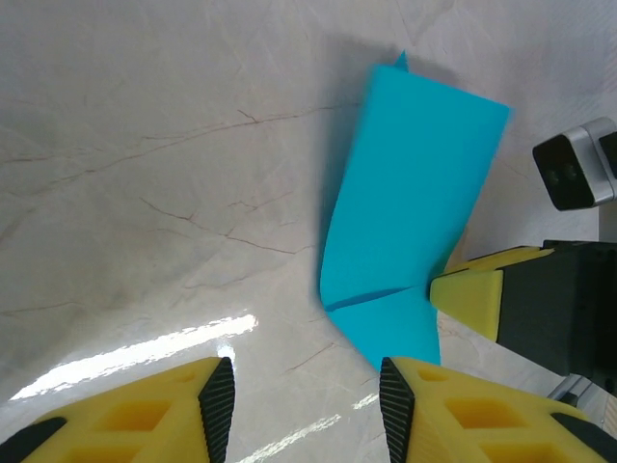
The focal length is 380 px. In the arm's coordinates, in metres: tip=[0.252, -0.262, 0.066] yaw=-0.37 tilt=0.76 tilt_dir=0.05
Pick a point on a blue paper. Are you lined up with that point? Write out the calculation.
Blue paper: at (427, 135)
Going straight down, the gripper lands at: (211, 318)
Offset right in the picture ≈ 0.100 m
Offset up in the picture ≈ 0.065 m
Picture right, in the arm's axes = (cos(yaw), sin(yaw)) = (cos(-0.37), sin(-0.37)) = (0.932, -0.362)
Picture up, in the arm's axes = (-sin(yaw), cos(yaw)) = (0.362, 0.932)
Move = offset right × picture right + offset up × picture up = 0.100 × (0.932, -0.362) + 0.065 × (0.362, 0.932) = (0.117, 0.024) m
Target = tip + move = (0.252, -0.262) + (0.117, 0.024) = (0.369, -0.238) m
Distance to move = √(0.117² + 0.024²) = 0.119 m
Lined up (within 0.02 m)? 0.119 ≥ 0.02, so no
